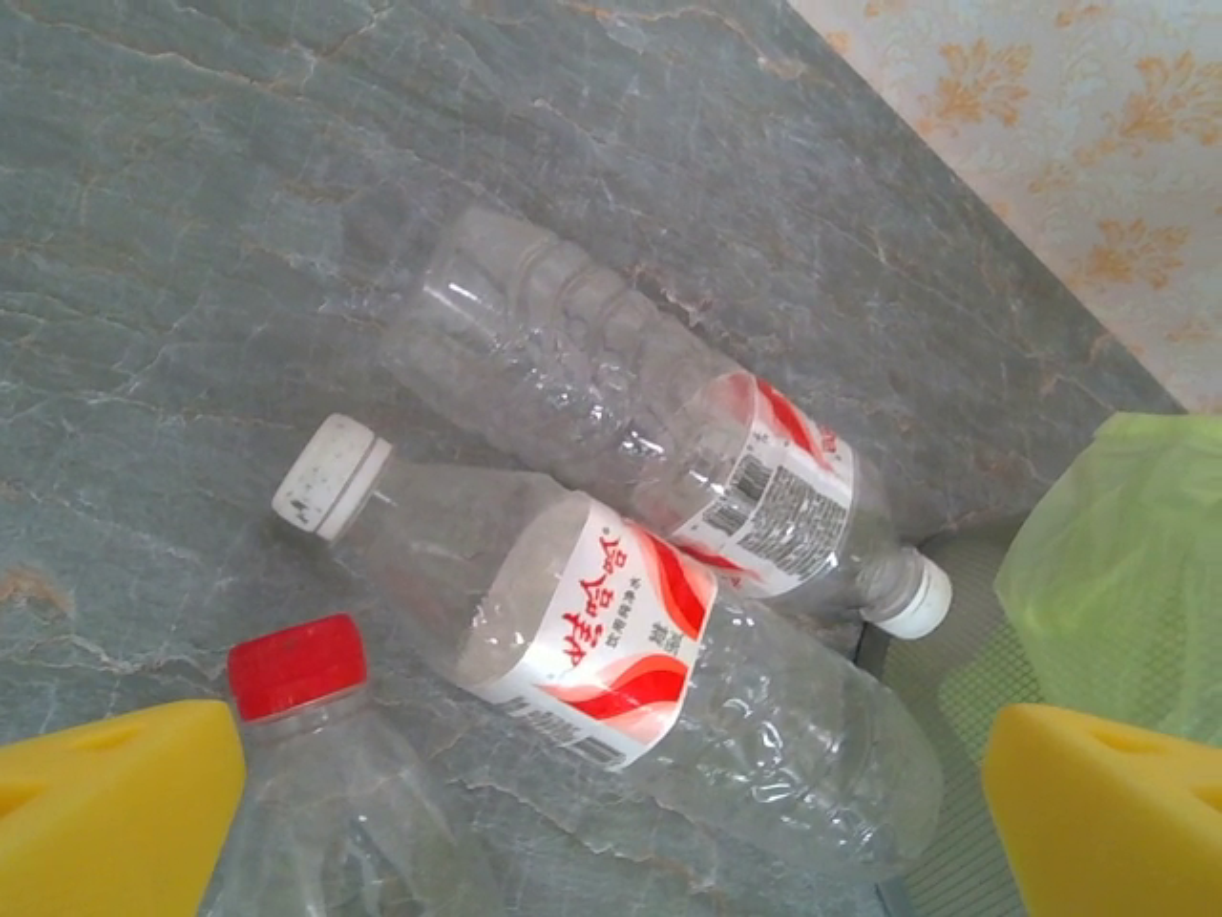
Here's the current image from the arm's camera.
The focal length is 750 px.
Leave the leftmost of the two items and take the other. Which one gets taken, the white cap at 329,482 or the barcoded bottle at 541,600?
The barcoded bottle.
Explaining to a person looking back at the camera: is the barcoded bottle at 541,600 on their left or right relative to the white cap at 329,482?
Left.
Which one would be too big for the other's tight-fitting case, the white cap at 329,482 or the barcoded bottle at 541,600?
The barcoded bottle.
